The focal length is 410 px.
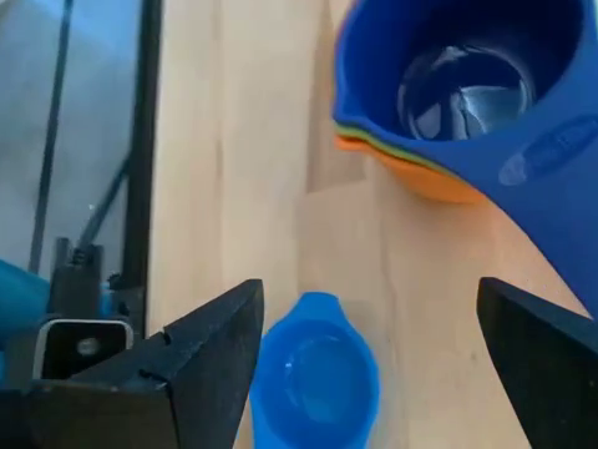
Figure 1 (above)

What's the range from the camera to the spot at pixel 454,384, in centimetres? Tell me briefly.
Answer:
Maybe 14.9 centimetres.
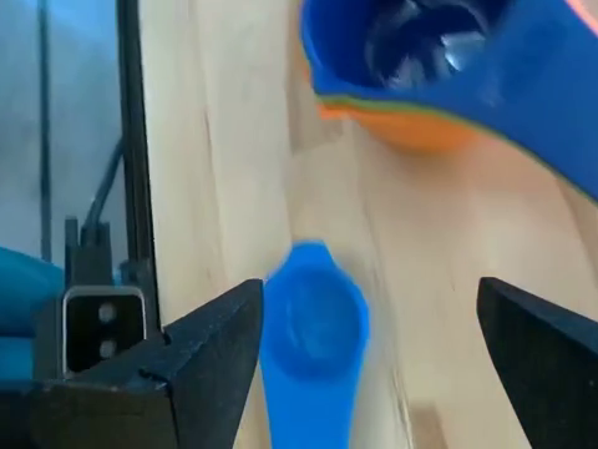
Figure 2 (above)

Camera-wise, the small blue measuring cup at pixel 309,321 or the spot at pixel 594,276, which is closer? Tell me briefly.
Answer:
Should be the spot at pixel 594,276.
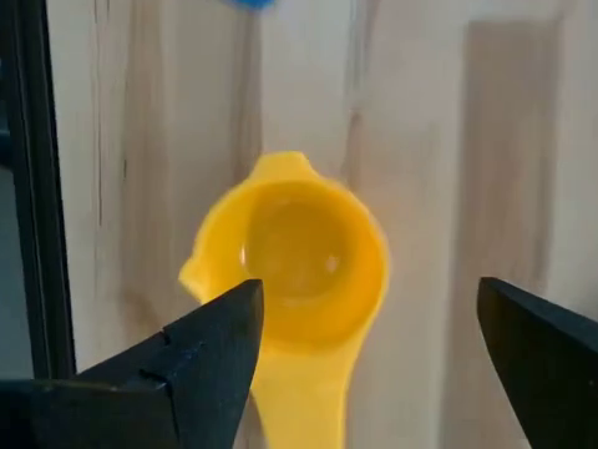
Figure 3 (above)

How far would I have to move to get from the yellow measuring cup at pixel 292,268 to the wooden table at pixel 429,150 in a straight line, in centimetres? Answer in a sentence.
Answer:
My estimate is 8.2 centimetres.
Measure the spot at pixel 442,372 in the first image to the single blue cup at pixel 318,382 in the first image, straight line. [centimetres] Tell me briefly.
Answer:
Approximately 4.9 centimetres.
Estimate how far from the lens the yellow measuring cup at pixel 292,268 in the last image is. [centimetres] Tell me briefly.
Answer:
Approximately 18.9 centimetres.
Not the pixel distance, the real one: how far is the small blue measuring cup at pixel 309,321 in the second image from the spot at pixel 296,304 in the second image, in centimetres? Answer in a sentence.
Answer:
I get 0.9 centimetres.
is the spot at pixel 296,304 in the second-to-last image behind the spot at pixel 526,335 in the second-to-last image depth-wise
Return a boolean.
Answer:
true
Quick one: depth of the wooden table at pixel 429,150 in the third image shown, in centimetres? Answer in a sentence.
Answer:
It's roughly 17.6 centimetres from the lens.
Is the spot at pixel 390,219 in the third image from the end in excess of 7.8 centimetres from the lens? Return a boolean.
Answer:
true
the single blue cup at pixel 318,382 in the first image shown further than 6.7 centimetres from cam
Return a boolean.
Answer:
true
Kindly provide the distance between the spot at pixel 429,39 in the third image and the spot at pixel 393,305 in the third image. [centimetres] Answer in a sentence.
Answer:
It comes to 12.1 centimetres.
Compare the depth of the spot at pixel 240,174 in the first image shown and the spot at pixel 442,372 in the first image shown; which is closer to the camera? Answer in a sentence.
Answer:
The spot at pixel 442,372 in the first image shown is nearer the lens.
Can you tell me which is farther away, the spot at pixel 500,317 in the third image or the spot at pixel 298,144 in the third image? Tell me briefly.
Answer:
Farther: the spot at pixel 298,144 in the third image
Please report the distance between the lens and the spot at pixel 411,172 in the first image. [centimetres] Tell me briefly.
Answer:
Depth: 13.0 centimetres.
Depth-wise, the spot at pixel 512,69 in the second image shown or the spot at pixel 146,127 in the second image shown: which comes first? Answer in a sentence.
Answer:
The closer one is the spot at pixel 512,69 in the second image shown.
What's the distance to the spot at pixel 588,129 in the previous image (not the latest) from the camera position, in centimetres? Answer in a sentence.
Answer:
I'd estimate 10.0 centimetres.
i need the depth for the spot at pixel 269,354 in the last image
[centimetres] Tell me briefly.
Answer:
15.7 centimetres.
